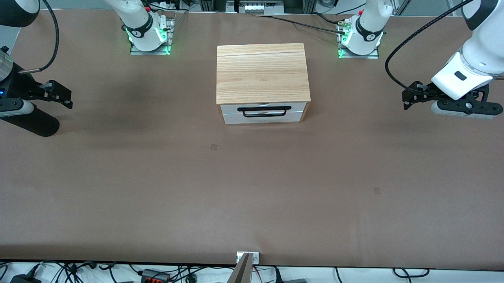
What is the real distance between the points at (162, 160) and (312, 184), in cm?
63.6
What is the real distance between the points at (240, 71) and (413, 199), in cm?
85.7
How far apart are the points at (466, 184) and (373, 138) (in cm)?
40.1
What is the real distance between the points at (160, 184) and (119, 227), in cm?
22.0
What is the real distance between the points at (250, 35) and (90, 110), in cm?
83.7
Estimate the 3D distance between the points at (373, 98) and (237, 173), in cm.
71.4
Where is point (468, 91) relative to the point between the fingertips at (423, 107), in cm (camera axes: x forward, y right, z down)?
-20.6, -5.2, -0.3
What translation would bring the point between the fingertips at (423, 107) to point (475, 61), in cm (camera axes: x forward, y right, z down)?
-22.5, -5.6, -5.4
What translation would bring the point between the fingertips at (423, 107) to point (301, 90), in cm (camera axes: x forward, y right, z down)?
26.5, -27.7, -9.8
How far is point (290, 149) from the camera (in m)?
1.107
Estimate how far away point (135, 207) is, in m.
1.027
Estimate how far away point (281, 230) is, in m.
0.999
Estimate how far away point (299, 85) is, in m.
0.961
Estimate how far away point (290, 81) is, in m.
0.967
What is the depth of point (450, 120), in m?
1.149
